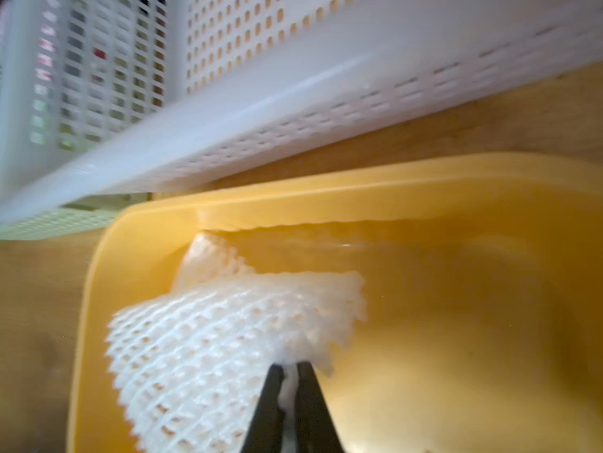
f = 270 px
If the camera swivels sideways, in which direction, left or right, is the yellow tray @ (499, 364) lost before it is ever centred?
left

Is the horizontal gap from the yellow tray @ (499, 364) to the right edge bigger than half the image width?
no

